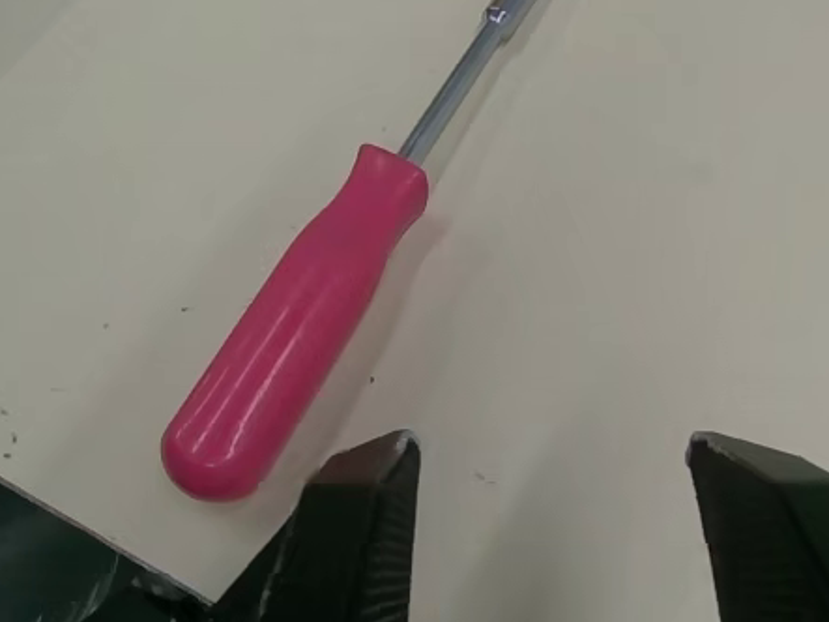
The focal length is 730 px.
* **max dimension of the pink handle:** 0.08 m
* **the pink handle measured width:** 0.02 m
